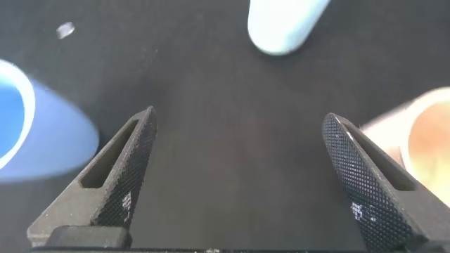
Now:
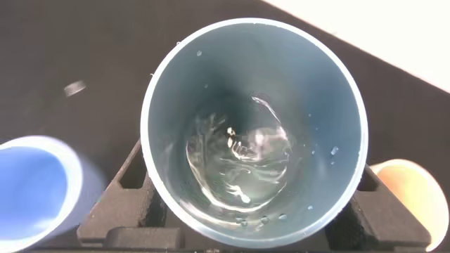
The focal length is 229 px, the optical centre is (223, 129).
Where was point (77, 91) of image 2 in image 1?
[68, 34]
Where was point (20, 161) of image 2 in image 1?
out of view
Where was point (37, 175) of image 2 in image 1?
[14, 115]
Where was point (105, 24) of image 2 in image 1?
out of view
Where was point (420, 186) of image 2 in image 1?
out of view
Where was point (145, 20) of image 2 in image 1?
out of view
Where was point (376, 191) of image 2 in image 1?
on the gripper
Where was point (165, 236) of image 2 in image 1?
on the gripper
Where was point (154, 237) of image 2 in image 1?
on the gripper
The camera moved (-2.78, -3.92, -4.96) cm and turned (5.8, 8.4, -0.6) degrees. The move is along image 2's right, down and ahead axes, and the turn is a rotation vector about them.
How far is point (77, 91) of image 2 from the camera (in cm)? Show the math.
Match in image 1: (68, 34)
Lens distortion: small
Corrected for the turn = (68, 34) rotated by (-5.8, -8.4, 0.6) degrees = (22, 49)
Shift in x = 22 - 77 = -55 px
Pixels from centre = 22 - 223 = -201 px
Depth = (focal length * move right - pixels from centre * move ahead) / shift = (229 * (-2.78) - (-201) * (-4.96)) / (-55) = (-636.62 - 996.96) / (-55) = -1633.58 / (-55) = 29.7 cm
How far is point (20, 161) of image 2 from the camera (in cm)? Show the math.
Match in image 1: out of view, so can't triangulate
Estimated depth ~ 19.0 cm
